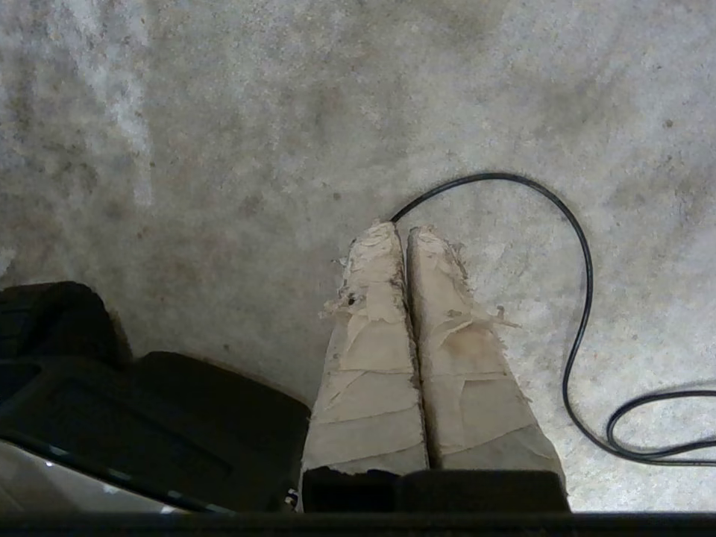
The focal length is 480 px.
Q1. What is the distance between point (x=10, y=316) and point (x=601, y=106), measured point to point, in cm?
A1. 53.1 centimetres.

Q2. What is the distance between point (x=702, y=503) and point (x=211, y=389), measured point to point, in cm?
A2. 61.4 centimetres.

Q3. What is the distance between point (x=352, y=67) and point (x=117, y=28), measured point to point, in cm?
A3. 19.7 centimetres.

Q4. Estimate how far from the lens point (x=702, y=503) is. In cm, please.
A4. 58.9 centimetres.

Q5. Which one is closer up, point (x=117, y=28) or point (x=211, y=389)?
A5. Point (x=117, y=28).

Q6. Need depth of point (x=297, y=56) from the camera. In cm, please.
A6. 39.9 centimetres.

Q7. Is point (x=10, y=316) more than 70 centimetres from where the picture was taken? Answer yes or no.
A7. No.

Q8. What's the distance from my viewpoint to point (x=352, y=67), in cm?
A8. 40.1 centimetres.

